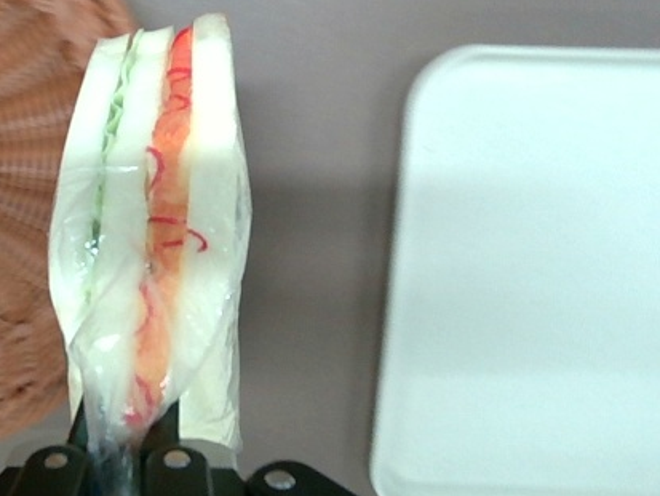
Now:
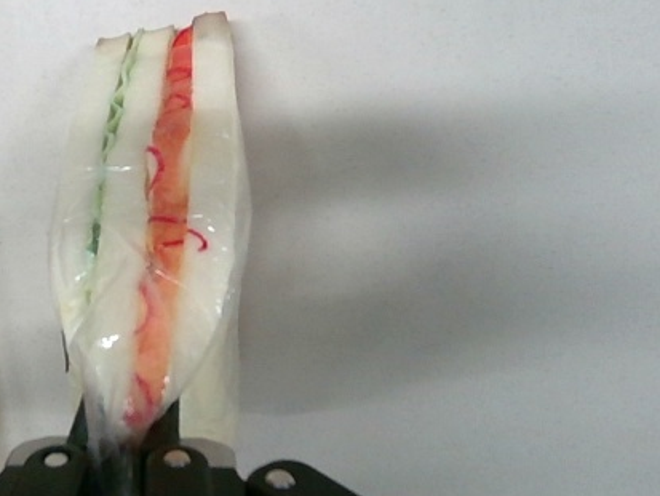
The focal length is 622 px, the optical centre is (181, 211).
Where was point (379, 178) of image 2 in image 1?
out of view
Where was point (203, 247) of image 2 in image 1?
moved
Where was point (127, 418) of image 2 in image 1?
moved
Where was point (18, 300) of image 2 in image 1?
[427, 302]
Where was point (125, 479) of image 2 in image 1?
moved
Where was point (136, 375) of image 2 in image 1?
moved
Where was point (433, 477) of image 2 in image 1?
out of view
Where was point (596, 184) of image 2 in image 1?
out of view
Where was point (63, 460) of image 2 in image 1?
on the gripper
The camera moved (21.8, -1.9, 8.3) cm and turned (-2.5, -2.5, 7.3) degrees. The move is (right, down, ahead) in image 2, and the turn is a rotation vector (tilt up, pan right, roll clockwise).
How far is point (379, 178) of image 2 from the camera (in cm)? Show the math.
Match in image 1: out of view, so can't triangulate
Depth by eye ≈ 22.8 cm
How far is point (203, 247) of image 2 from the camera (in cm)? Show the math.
Match in image 1: it moved, so can't triangulate
Depth by eye ≈ 15.2 cm
